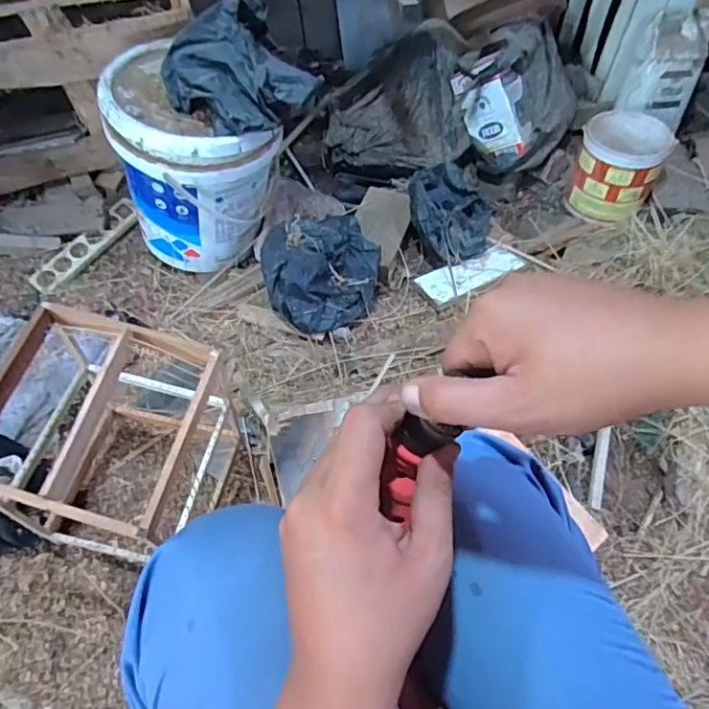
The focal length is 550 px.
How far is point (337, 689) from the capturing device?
9.57 inches

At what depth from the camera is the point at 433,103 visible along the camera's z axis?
4.273 feet

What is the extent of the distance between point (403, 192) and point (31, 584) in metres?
1.02

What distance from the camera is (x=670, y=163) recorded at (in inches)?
51.49

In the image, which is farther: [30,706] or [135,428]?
[135,428]

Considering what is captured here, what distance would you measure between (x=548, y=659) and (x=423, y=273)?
2.990 ft

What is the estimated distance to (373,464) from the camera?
26.4cm

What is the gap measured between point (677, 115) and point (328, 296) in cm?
100.5

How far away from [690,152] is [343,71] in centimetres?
97.4

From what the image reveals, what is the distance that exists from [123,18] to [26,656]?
104.8 cm

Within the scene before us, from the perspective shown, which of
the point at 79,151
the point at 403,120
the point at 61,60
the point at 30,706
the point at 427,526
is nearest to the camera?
the point at 427,526

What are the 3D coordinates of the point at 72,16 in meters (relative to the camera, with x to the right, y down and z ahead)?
(-0.497, -0.595, 0.967)

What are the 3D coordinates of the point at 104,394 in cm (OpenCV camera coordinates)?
(-27.8, 4.4, 61.1)

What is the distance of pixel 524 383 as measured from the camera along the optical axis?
0.25 metres

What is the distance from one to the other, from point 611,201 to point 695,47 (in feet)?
1.45

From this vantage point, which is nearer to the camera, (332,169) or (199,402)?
(199,402)

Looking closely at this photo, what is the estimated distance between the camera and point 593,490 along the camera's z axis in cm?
92.0

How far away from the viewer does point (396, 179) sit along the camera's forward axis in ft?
4.29

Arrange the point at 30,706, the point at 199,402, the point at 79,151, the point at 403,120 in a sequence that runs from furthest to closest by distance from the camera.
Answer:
the point at 403,120
the point at 79,151
the point at 30,706
the point at 199,402

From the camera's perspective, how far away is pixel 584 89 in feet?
4.73

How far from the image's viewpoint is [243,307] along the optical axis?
1.10 m

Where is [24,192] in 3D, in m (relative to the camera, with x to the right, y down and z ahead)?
(-0.781, -0.384, 1.299)

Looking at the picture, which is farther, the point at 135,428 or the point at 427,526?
the point at 135,428
